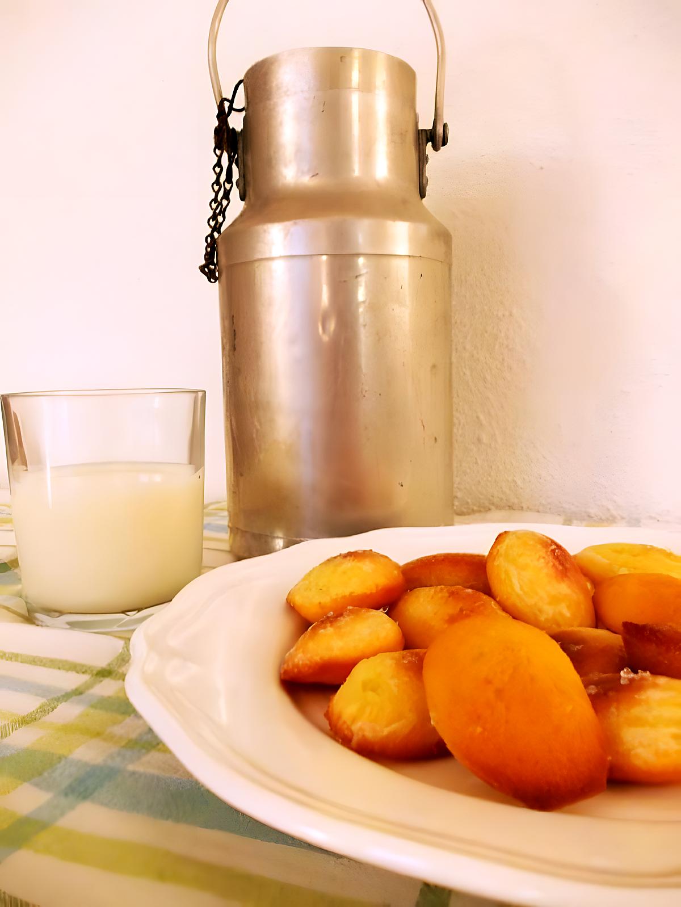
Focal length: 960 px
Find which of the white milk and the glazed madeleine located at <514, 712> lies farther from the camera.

The white milk

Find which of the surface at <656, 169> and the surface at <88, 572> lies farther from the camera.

The surface at <656, 169>

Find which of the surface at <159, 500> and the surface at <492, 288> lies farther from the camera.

The surface at <492, 288>

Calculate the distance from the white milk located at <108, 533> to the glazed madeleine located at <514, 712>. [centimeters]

21.2 cm

